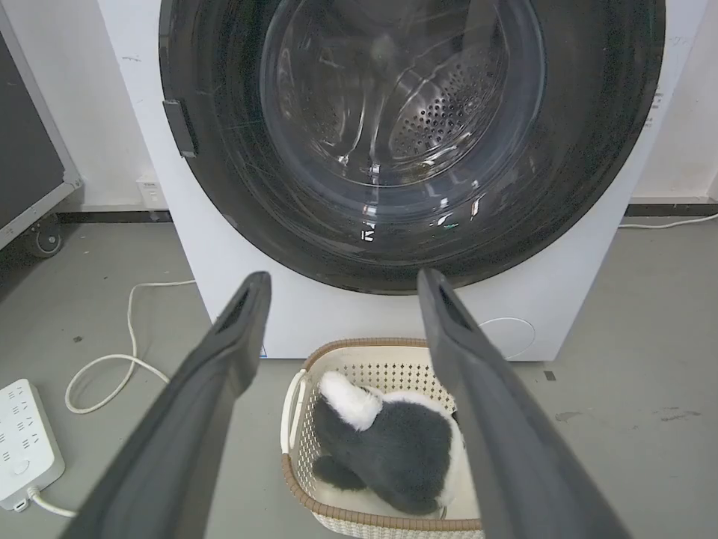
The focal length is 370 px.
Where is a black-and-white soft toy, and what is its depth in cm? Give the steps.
Pixel: (389, 433)
Endpoints: (313, 420), (460, 469)
Size in the image = √((460 − 313)² + (469 − 420)²) = 155 px
Real size ≈ 20.7 cm
Distance from the camera = focal length × real size ÷ size in the image = 370 × 20.7 ÷ 155 = 49.4 cm
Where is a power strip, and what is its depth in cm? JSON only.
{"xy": [19, 448], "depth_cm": 57.3}
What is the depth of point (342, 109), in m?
0.449
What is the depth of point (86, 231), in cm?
117.4
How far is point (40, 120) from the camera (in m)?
0.958
